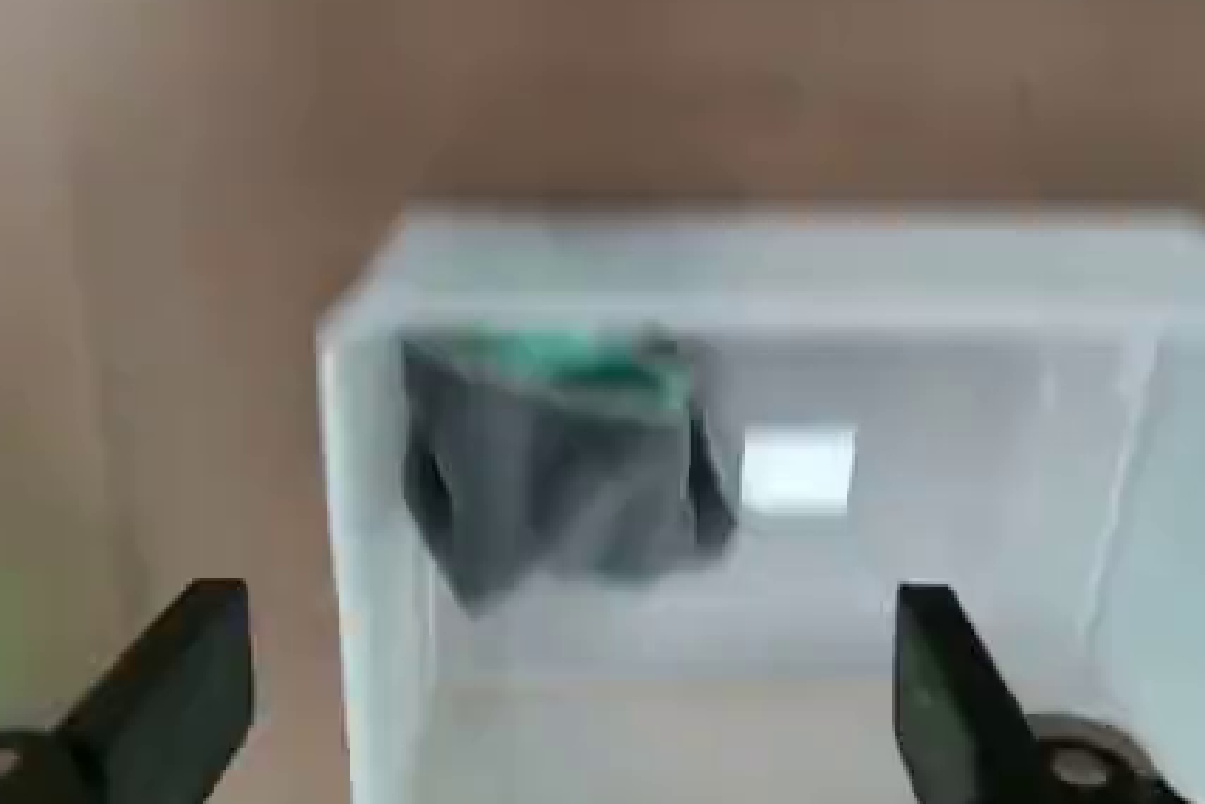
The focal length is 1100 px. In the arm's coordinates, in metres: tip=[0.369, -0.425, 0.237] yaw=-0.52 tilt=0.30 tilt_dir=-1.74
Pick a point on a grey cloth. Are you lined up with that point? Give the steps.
Grey cloth: pixel (529, 475)
Going straight down, the gripper lands at: (548, 110)
Error right in the picture: about -0.012 m
Error up in the picture: about -0.123 m
Picture right, in the arm's axes = (cos(yaw), sin(yaw)) = (cos(-0.52), sin(-0.52)) = (0.868, -0.497)
Picture up, in the arm's axes = (-sin(yaw), cos(yaw)) = (0.497, 0.868)
Move = error right * picture right + error up * picture up = -0.012 * (0.868, -0.497) + (-0.123) * (0.497, 0.868) = (-0.072, -0.101) m
Goal = tip + move = (0.369, -0.425) + (-0.072, -0.101) = (0.297, -0.526) m
Distance to move = sqrt((-0.072)^2 + (-0.101)^2) = 0.124 m
Lined up (within 0.02 m)? 0.124 >= 0.02, so no
